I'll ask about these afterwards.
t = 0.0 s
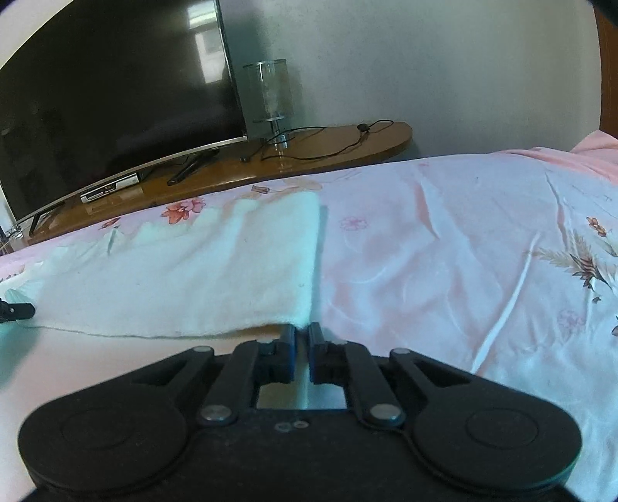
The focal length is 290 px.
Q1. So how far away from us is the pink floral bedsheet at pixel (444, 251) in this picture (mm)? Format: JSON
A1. {"value_mm": 204}

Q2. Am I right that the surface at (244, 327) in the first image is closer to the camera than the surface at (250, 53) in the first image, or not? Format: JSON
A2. {"value": true}

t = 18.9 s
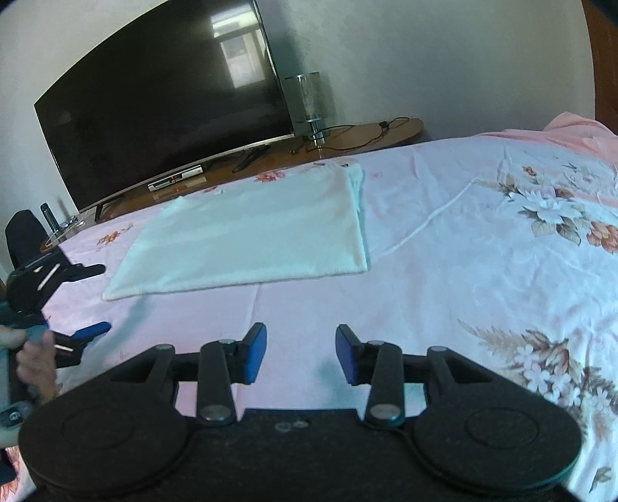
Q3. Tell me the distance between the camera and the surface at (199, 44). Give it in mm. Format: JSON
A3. {"value_mm": 744}

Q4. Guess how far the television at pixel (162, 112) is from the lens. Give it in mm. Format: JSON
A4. {"value_mm": 902}

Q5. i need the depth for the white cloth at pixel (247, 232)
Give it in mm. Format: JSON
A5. {"value_mm": 396}

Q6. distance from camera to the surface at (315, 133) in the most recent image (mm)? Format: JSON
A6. {"value_mm": 1064}

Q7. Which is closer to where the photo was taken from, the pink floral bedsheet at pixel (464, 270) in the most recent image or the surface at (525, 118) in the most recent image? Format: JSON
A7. {"value": "pink floral bedsheet at pixel (464, 270) in the most recent image"}

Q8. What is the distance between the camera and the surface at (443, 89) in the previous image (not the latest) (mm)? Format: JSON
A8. {"value_mm": 833}

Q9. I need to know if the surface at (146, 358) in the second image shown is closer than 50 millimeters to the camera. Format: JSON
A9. {"value": false}

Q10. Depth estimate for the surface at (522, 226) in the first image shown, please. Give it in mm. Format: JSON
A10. {"value_mm": 212}

